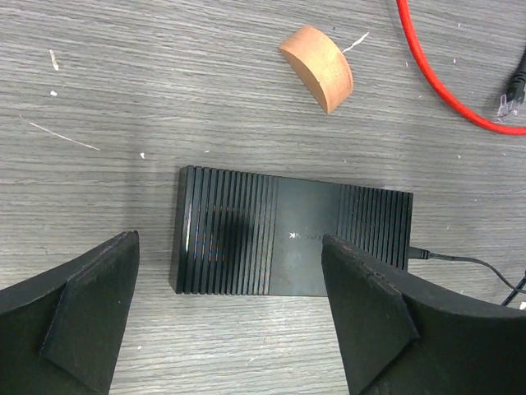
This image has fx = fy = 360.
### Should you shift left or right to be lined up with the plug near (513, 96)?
right

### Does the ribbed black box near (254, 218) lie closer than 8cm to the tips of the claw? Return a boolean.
true

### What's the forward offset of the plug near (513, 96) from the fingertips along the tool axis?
about 13.9cm

